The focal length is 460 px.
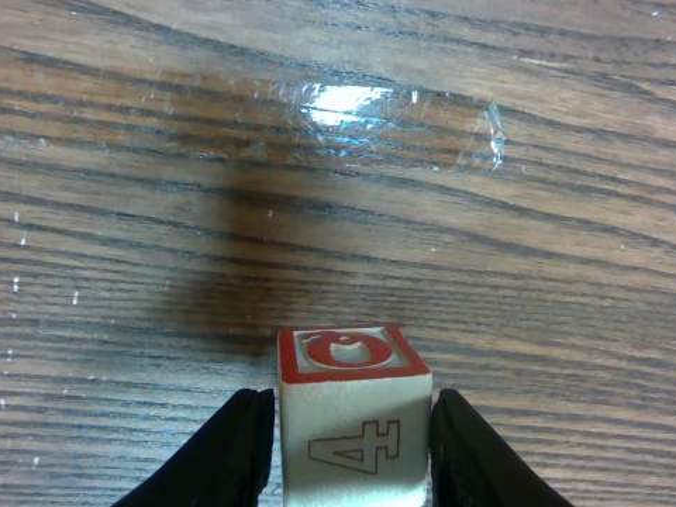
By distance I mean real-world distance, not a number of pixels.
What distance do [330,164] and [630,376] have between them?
10.6 cm

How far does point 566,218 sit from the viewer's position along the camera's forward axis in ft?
0.393

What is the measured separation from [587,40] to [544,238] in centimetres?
5.0

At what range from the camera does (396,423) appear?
3.29 inches

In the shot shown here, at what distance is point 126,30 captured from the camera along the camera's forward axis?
96 mm

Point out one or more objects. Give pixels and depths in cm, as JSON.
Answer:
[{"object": "red-framed alphabet cube", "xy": [352, 369], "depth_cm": 8.5}, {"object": "bench", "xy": [52, 211], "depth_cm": 10.0}]

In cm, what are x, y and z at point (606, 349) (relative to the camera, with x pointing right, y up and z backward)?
(7.6, -2.7, -12.8)

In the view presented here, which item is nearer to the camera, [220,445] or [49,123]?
[220,445]

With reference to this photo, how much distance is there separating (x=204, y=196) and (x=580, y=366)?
0.111 metres

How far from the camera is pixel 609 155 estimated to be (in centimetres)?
11.9

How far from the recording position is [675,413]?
136 mm

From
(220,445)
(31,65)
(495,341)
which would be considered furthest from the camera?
(495,341)

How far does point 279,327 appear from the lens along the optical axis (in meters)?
0.113

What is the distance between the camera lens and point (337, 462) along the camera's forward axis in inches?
3.25

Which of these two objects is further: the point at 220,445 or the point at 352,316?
the point at 352,316

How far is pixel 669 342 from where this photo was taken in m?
0.131

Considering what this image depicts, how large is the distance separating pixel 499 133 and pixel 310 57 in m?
0.049

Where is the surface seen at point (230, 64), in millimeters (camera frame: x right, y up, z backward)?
(-24, 42, -100)
